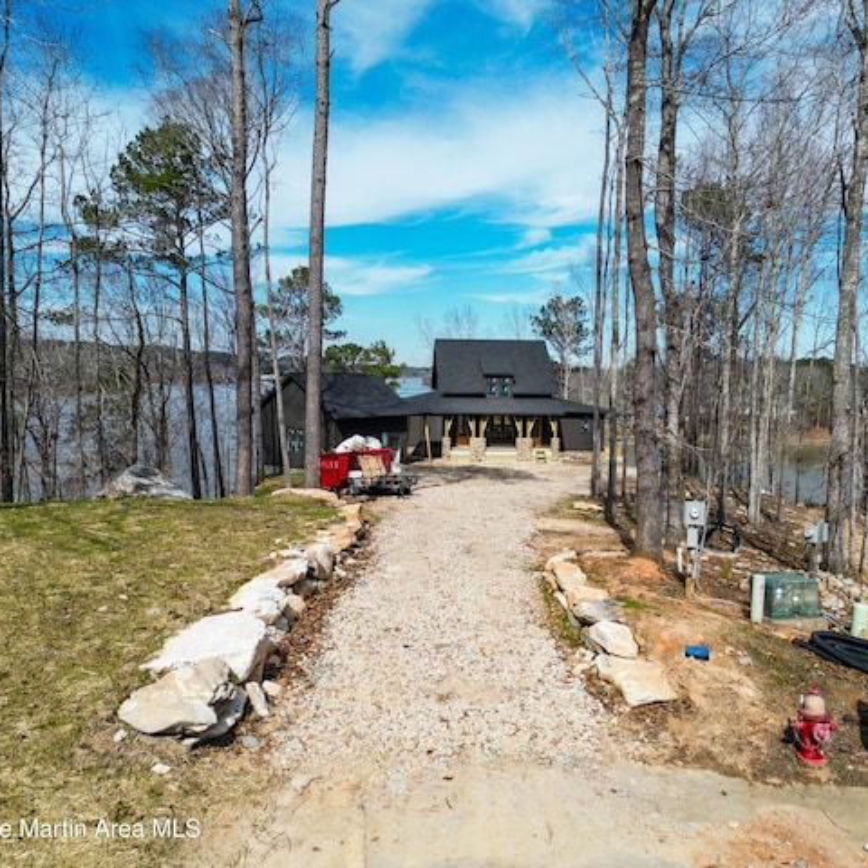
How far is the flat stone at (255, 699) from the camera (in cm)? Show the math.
Opposite edges: (251, 681), (263, 718)
Real size: about 33.8 cm
Size in the image = sqrt((263 - 251)^2 + (718 - 681)^2) = 39 px
Focal length: about 580 px
Distance = focal length * real size / size in the image = 580 * 33.8 / 39 = 502.7 cm
